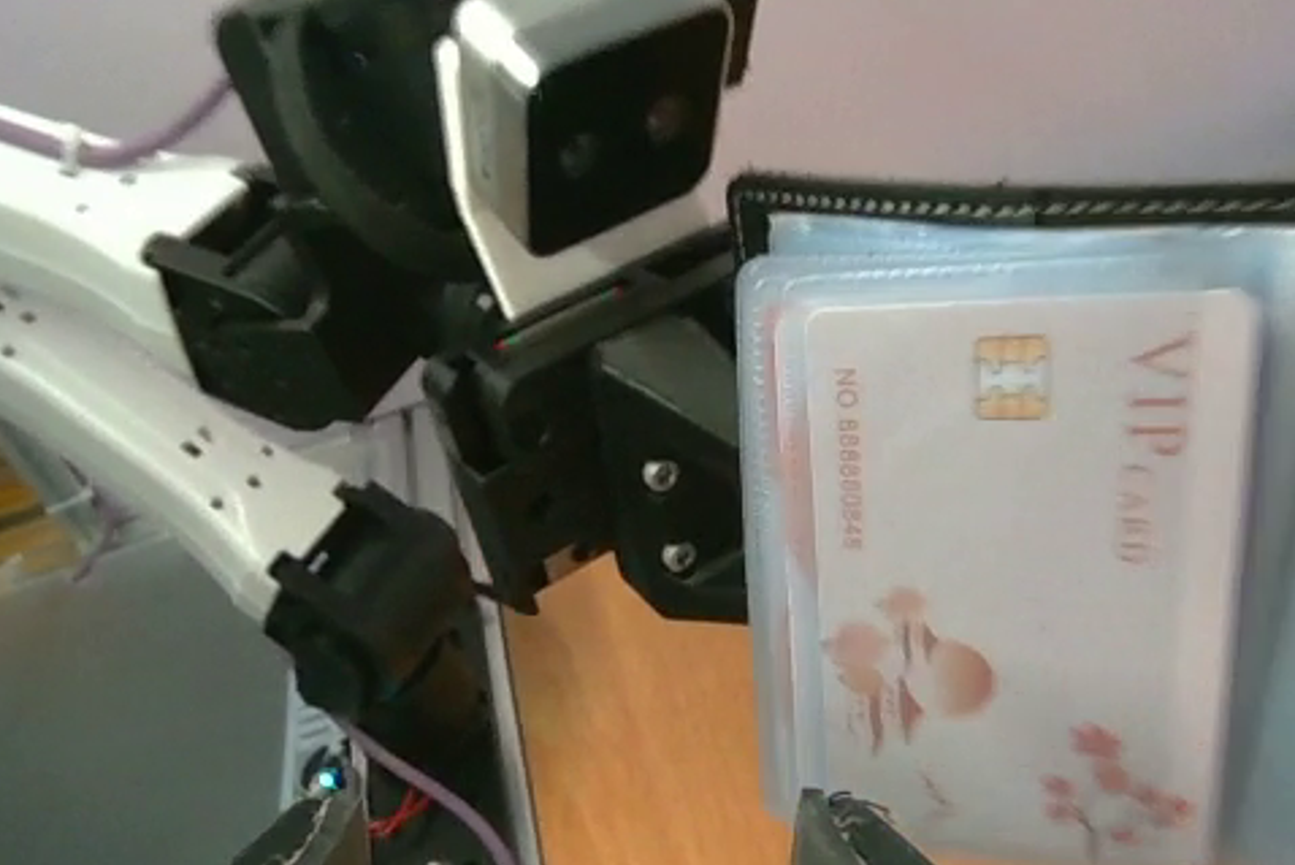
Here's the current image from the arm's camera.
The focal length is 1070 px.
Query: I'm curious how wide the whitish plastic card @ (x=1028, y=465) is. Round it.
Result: Maybe 5 centimeters.
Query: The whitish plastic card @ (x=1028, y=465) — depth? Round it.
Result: The depth is 14 centimeters.
